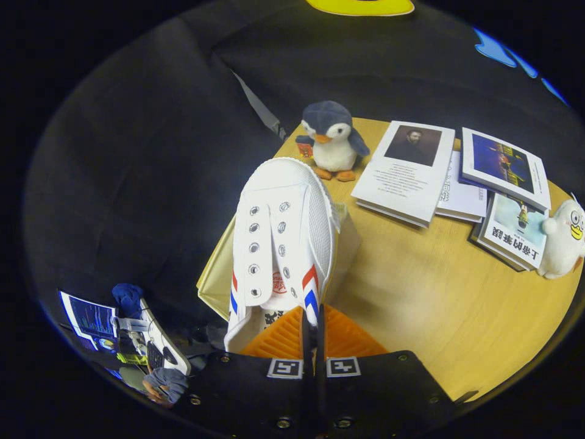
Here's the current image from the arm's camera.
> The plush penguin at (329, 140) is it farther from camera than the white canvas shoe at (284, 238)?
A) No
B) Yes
B
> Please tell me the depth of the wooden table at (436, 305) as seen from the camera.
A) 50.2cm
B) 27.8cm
B
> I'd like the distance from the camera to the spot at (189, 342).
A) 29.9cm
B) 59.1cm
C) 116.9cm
C
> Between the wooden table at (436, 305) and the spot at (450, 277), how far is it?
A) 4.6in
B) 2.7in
B
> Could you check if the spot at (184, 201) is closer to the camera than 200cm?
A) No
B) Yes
B
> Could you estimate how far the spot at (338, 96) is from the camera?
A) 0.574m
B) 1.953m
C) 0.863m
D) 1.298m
A
